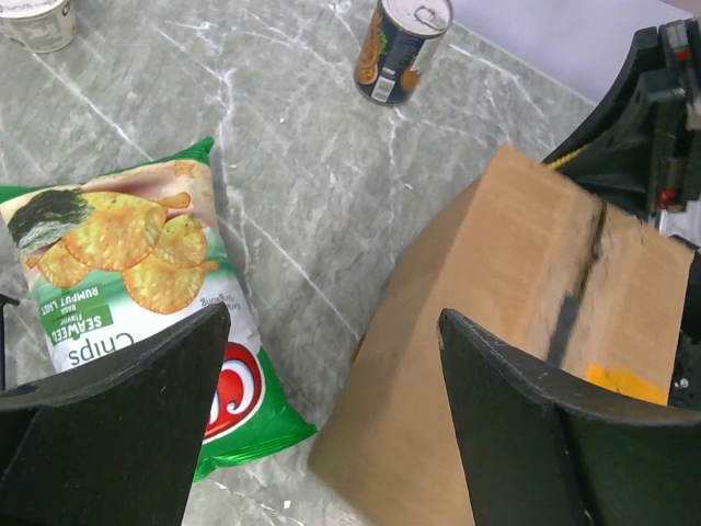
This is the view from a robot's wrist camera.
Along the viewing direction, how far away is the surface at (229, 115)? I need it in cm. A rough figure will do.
44 cm.
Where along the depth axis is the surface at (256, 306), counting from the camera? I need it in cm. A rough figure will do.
39 cm.
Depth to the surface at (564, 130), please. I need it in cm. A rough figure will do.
55 cm.
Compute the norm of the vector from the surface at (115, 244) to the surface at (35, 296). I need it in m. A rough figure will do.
0.06 m.
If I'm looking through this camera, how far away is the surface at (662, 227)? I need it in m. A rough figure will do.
0.54 m.
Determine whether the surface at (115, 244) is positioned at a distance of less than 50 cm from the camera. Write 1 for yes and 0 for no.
1
